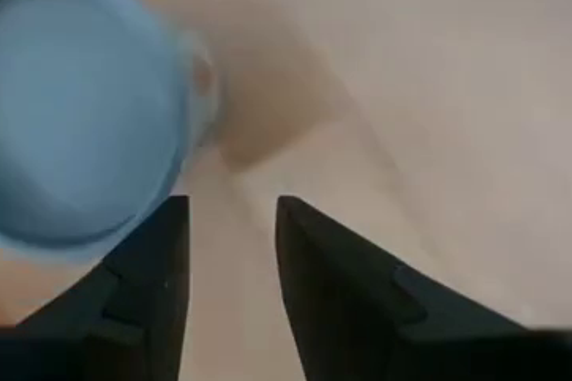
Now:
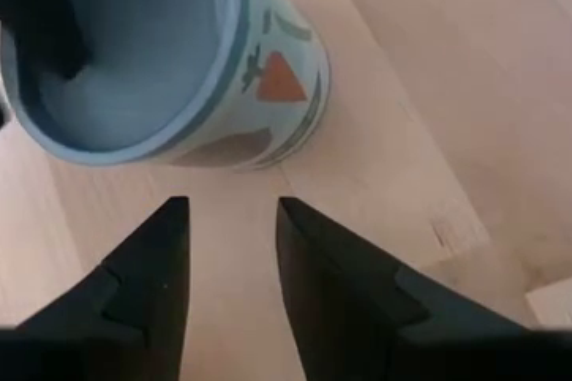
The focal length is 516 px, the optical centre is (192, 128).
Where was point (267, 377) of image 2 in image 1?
[63, 277]
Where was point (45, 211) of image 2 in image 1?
out of view
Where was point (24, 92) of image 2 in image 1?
moved
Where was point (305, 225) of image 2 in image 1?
on the gripper
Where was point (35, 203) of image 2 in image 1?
out of view
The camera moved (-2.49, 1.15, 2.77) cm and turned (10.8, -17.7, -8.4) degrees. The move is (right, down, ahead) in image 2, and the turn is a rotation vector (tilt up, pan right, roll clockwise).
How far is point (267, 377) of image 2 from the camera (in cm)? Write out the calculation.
Match in image 1: (63, 277)
Lens distortion: small
Corrected for the turn = (63, 277) rotated by (-10.8, 17.7, 8.4) degrees = (193, 372)
Disparity in x = 193 - 267 = -74 px
Pixels from centre = 193 - 192 = 1 px
Depth = (focal length * move right - pixels from centre * move ahead) / disparity = (516 * (-2.49) - 1 * 2.77) / (-74) = (-1284.84 - 2.77) / (-74) = -1287.61 / (-74) = 17.4 cm
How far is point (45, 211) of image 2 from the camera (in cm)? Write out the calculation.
Match in image 1: out of view, so can't triangulate
Depth by eye ~ 22.2 cm
